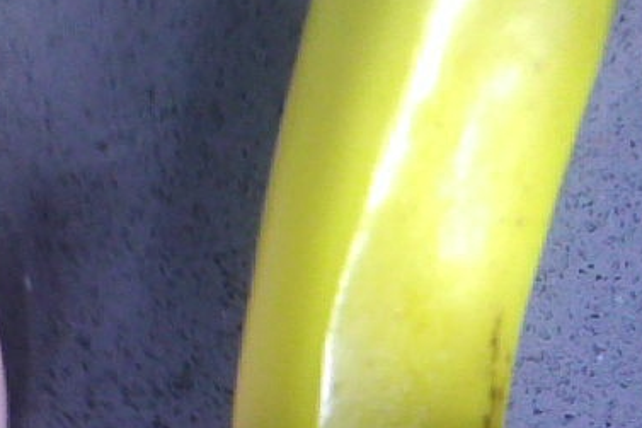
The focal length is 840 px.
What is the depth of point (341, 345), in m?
0.106
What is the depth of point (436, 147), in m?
0.105
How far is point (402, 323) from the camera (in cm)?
10.6
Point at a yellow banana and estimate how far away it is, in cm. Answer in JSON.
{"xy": [452, 52], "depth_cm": 10.4}
